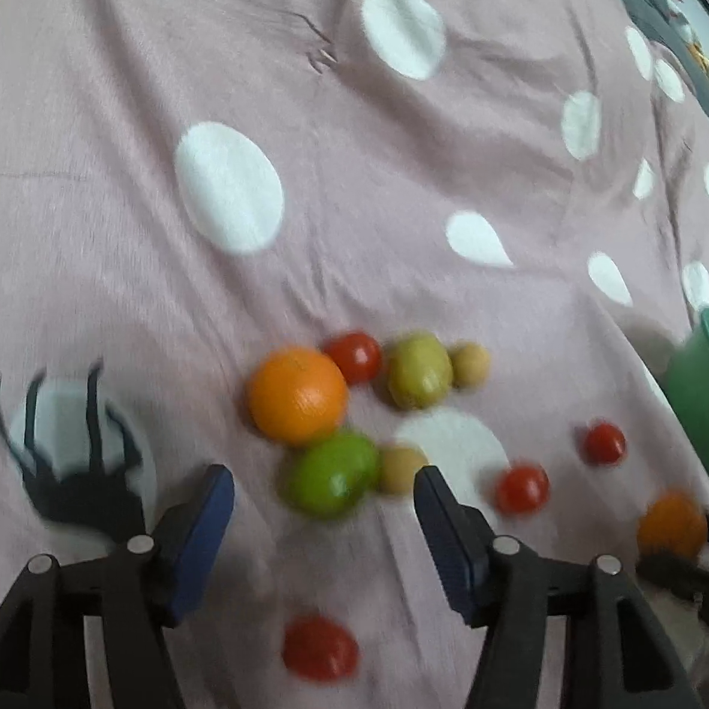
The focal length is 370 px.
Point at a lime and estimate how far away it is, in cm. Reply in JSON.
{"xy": [331, 474], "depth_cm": 13.9}
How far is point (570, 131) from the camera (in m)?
0.218
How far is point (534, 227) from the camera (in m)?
0.281
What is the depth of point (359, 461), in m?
0.145
